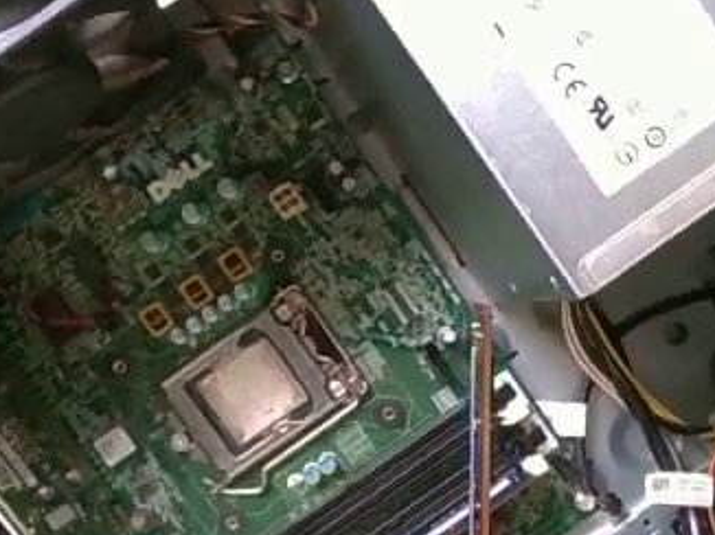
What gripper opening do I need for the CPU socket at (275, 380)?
Something like 0.067 m.
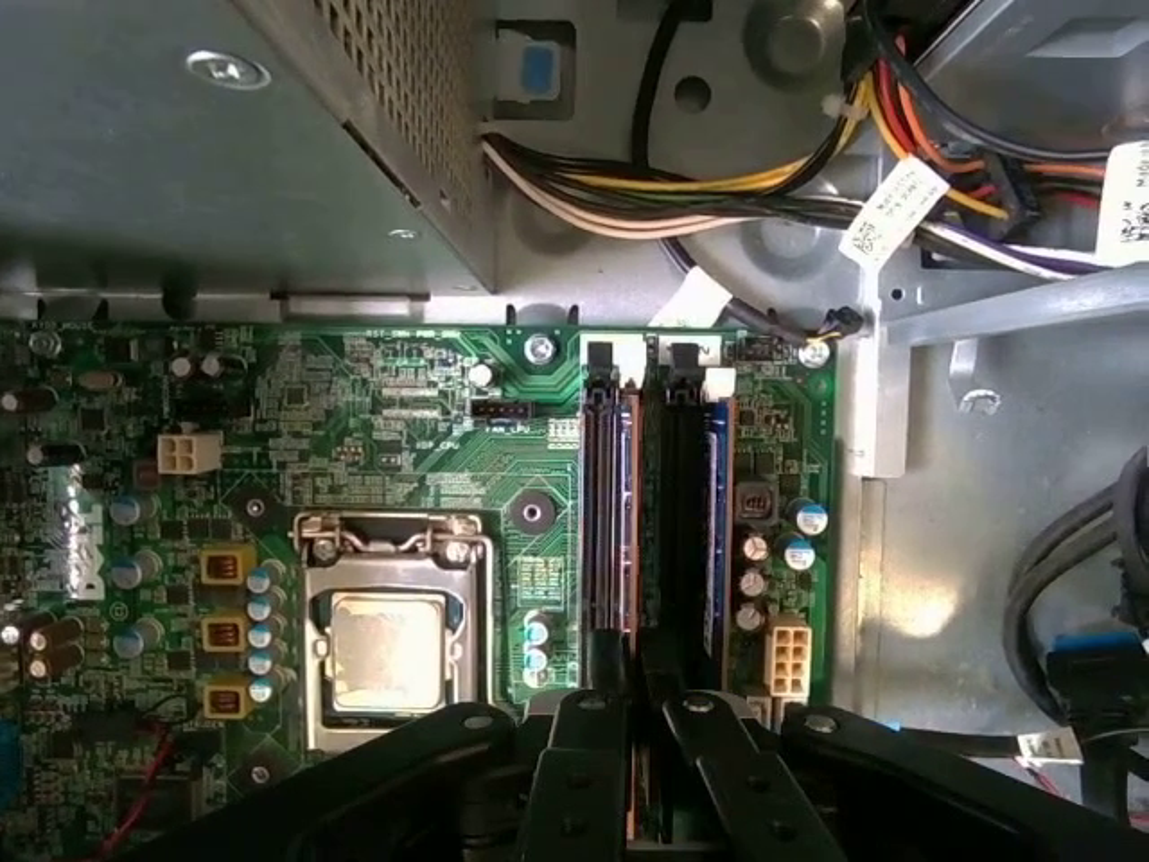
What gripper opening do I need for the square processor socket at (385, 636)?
Something like 0.031 m.
